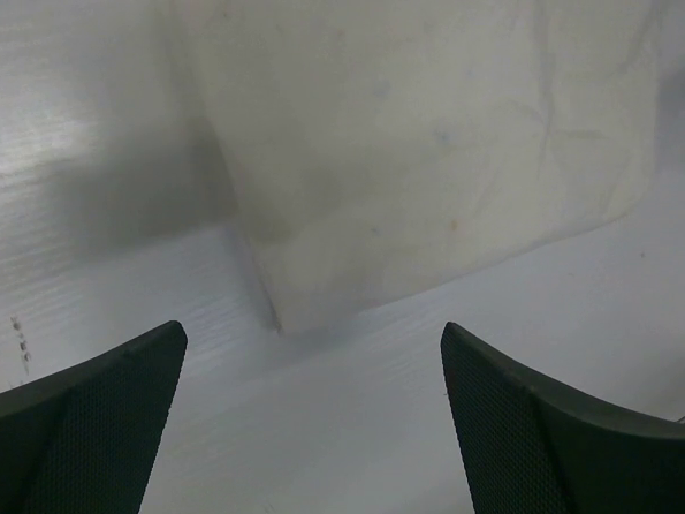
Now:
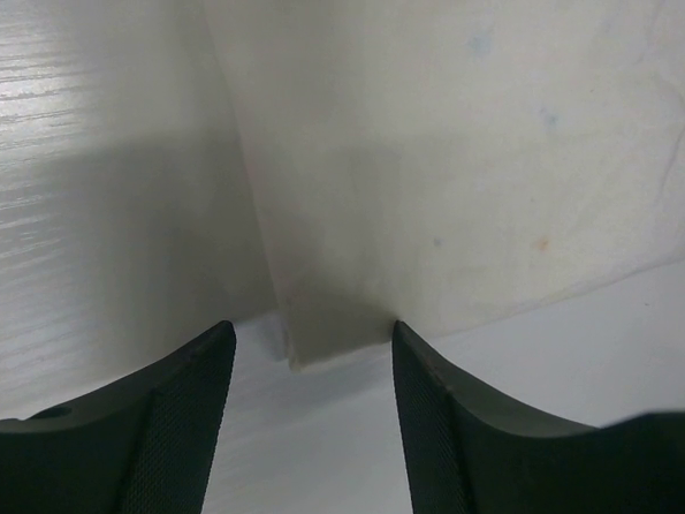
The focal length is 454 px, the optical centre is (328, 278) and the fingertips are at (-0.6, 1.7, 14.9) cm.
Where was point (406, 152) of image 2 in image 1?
[343, 168]
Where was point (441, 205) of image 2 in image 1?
[372, 203]
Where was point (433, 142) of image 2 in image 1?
[360, 159]
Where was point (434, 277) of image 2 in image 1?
[375, 256]
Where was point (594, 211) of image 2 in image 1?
[488, 199]
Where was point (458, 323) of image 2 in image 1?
[400, 291]
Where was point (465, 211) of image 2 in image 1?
[390, 206]
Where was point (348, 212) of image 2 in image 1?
[308, 213]
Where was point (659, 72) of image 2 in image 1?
[514, 98]
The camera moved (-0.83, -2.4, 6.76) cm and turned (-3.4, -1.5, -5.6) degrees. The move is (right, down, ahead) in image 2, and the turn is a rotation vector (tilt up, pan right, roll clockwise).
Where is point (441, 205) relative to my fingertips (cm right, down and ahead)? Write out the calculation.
Same point in image 1: (372, 203)
Lens distortion: small
With the camera's turn undone = (372, 203) rotated by (3.4, 1.5, 5.6) degrees = (393, 180)
Shift in x = 393 - 441 = -48 px
Pixels from centre = 393 - 328 = 65 px
Depth = (focal length * move right - pixels from centre * move ahead) / shift = (454 * (-0.83) - 65 * 6.76) / (-48) = (-376.82 - 439.4) / (-48) = -816.22 / (-48) = 17.0 cm
Right of the camera = (x - centre x) * depth / focal length = (441 - 328) * 17.0 / 454 = 4.2 cm
Down from the camera = (y - centre y) * depth / focal length = (205 - 278) * 17.0 / 454 = -2.7 cm
From the fingertips = (right, down, depth) - fingertips = (4.2, -2.7, 17.0) - (-0.6, 1.7, 14.9) = (4.8, -4.4, 2.1) cm
Would the fingertips close on that exact spot? no
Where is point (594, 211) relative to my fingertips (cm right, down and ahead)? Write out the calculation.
Same point in image 1: (488, 199)
Lens distortion: small
With the camera's turn undone = (488, 199) rotated by (3.4, 1.5, 5.6) degrees = (512, 187)
Shift in x = 512 - 594 = -82 px
Pixels from centre = 512 - 328 = 184 px
Depth = (focal length * move right - pixels from centre * move ahead) / shift = (454 * (-0.83) - 184 * 6.76) / (-82) = (-376.82 - 1243.84) / (-82) = -1620.66 / (-82) = 19.8 cm
Right of the camera: about 11.8 cm
Down from the camera: about -3.0 cm
From the fingertips = (right, down, depth) - fingertips = (11.8, -3.0, 19.8) - (-0.6, 1.7, 14.9) = (12.4, -4.7, 4.9) cm
Would the fingertips close on that exact spot? no
